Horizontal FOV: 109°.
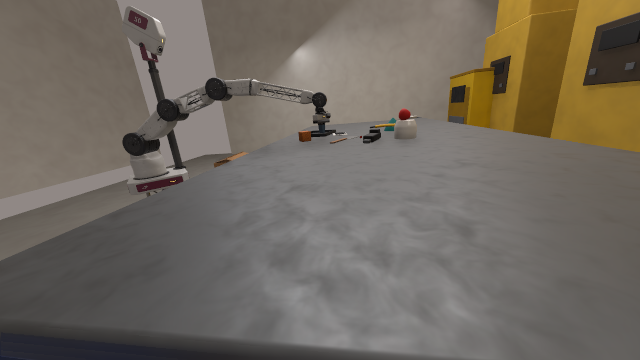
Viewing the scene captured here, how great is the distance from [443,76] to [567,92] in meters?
3.455

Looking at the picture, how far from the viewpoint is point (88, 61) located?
5462 millimetres

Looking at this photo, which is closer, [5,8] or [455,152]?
[455,152]

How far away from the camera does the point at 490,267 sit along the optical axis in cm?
24.7

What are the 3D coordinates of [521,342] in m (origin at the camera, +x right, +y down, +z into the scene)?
(0.150, 0.121, 0.170)

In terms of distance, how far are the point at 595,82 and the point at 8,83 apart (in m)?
8.514

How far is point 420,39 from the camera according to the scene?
5281 mm

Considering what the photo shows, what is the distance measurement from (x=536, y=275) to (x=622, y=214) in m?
0.237

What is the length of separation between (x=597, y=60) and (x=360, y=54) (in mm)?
4293

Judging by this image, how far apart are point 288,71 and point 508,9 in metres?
4.405

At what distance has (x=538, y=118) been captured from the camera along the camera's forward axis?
3.141 meters

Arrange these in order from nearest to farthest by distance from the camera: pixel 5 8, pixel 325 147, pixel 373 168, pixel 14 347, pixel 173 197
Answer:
1. pixel 14 347
2. pixel 173 197
3. pixel 373 168
4. pixel 325 147
5. pixel 5 8

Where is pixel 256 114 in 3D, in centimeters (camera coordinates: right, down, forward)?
(-176.8, -182.4, 636.9)

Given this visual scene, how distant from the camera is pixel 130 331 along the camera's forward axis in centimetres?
20.8

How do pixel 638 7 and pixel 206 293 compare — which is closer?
pixel 206 293

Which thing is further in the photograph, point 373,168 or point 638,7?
point 638,7

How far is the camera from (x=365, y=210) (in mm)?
408

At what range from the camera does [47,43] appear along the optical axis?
474.1 centimetres

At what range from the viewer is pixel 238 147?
265.48 inches

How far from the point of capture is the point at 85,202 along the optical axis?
3.449 m

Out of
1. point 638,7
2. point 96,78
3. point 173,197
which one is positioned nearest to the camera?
point 173,197

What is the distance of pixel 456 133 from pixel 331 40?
5378 mm

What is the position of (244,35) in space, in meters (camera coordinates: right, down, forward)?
(-1.916, -3.667, 5.803)
